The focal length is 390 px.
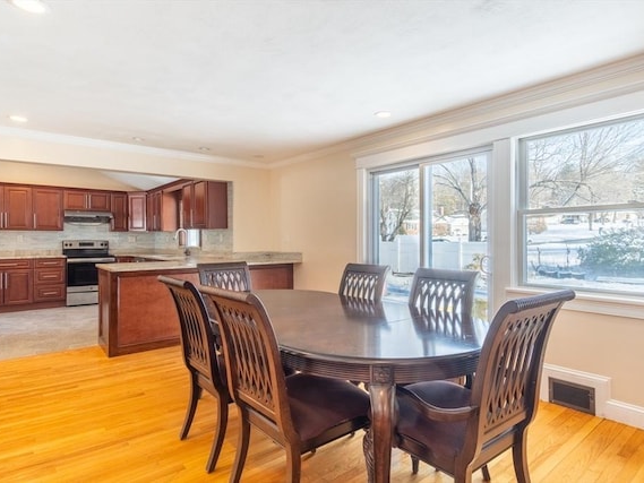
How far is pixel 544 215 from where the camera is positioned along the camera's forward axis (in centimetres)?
297

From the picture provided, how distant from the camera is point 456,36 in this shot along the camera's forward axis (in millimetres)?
2160

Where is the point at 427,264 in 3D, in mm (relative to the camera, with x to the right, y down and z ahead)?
(1050, 226, 3883)

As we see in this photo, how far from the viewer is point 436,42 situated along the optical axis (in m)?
2.22

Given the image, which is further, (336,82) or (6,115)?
(6,115)

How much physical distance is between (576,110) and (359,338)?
7.58 ft

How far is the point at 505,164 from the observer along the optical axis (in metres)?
3.10

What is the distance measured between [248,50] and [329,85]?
73cm

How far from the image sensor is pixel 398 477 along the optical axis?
1976mm

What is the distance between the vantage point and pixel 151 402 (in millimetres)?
2884

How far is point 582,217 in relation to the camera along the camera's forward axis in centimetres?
279

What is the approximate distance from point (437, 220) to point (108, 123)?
3.29 m

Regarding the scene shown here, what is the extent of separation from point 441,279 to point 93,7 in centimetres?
237

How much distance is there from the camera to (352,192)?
14.9 feet

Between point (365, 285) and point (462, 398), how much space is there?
4.21 ft

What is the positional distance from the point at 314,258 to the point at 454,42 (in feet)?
10.9

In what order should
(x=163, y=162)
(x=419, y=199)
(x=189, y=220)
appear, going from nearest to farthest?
(x=419, y=199) < (x=163, y=162) < (x=189, y=220)

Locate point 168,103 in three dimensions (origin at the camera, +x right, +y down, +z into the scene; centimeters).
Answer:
(-126, -113, 322)

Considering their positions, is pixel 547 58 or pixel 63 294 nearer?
pixel 547 58

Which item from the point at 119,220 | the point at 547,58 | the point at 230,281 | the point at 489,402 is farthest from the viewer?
the point at 119,220

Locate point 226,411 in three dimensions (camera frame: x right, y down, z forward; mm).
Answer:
(-500, 895, 2069)

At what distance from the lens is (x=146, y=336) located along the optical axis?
13.6ft

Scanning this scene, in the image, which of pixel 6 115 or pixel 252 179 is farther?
pixel 252 179
